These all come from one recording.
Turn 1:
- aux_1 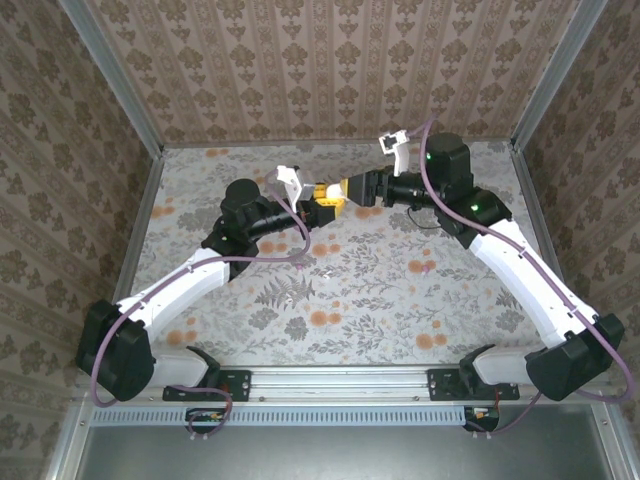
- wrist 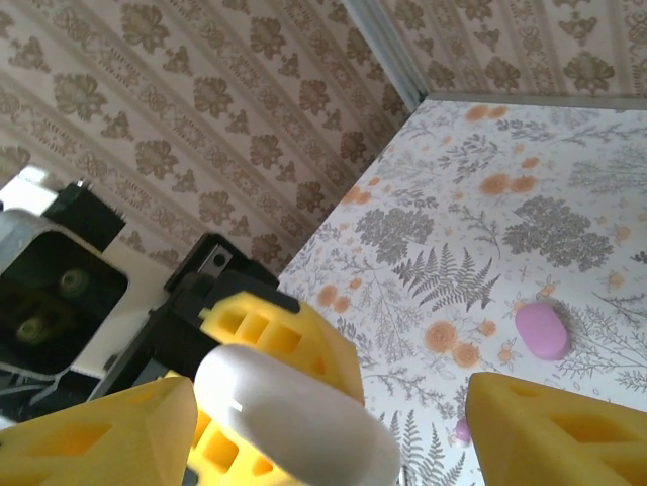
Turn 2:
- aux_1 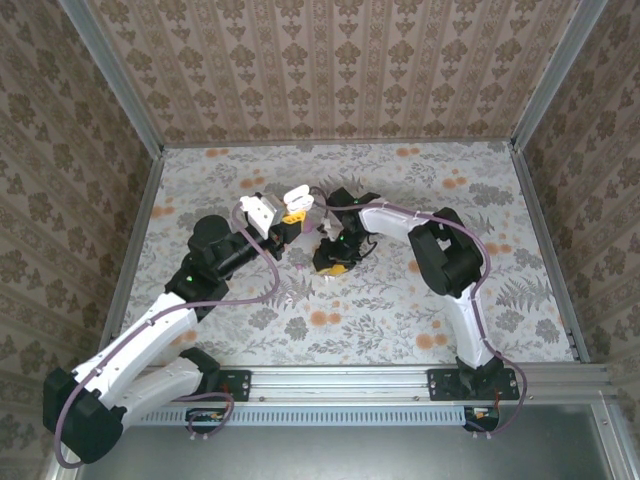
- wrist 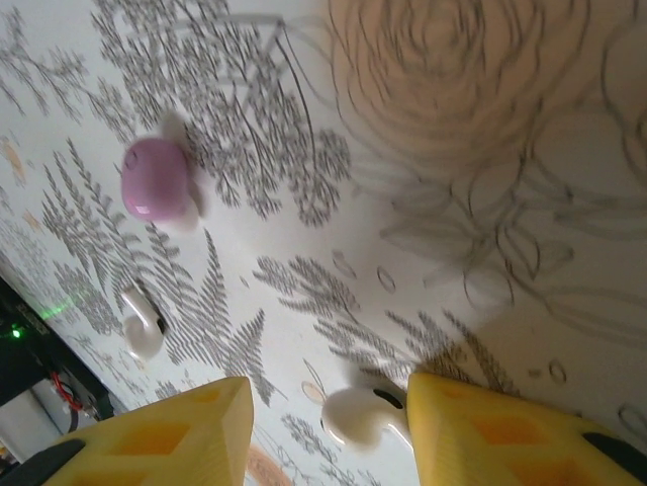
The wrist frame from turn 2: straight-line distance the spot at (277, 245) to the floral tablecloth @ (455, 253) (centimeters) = 4.5
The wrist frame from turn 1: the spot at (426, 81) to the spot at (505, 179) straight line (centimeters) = 37.0
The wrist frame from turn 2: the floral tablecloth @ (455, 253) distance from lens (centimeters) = 7.0
